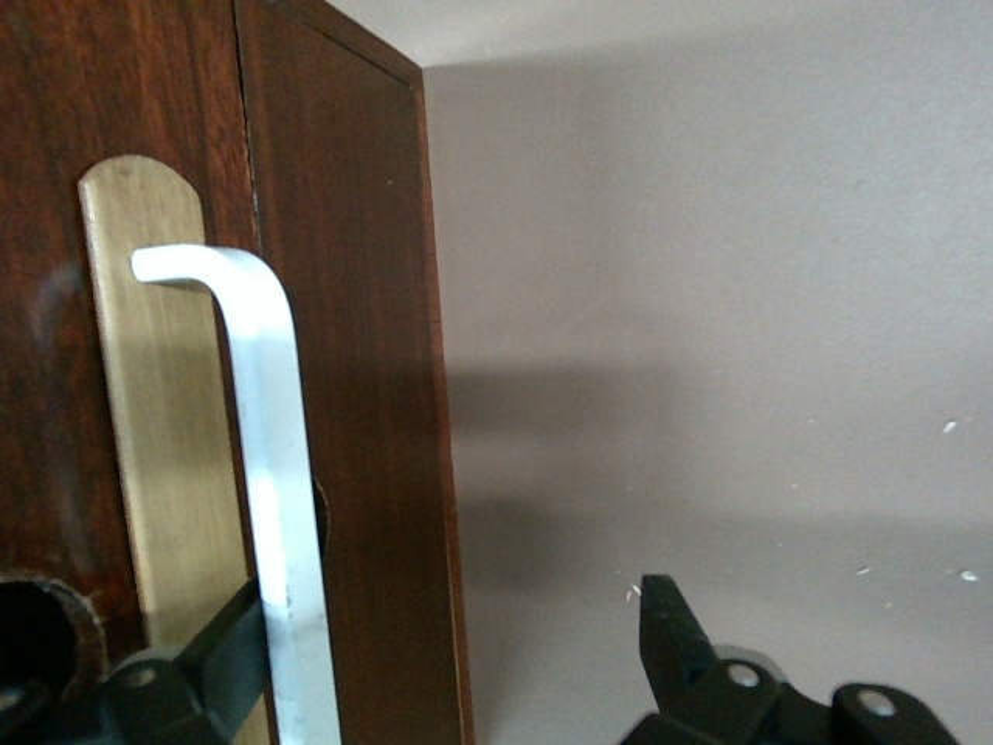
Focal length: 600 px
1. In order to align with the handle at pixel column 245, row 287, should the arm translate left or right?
Left
